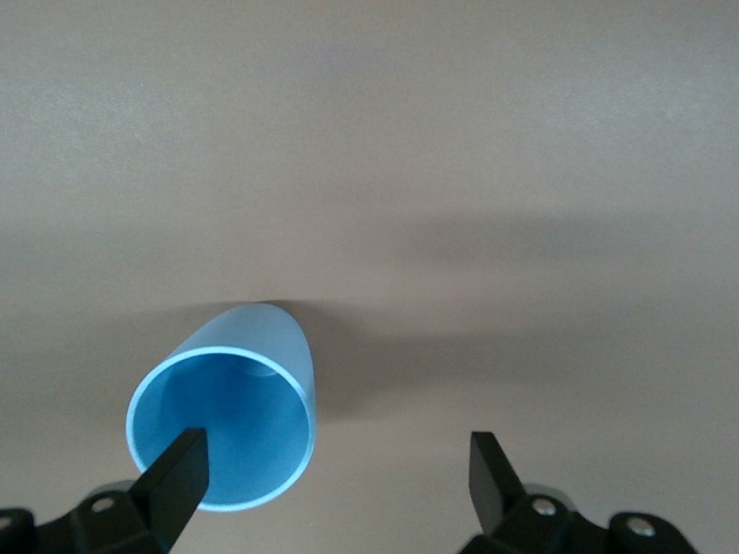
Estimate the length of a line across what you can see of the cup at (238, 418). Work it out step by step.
Actual size ≈ 7.9 cm
Opposite edges: (177, 349), (295, 481)
Size in the image = √((295 − 177)² + (481 − 349)²) = 177 px
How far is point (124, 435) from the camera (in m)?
0.297
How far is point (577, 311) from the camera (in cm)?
29.6
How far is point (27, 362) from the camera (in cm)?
28.0
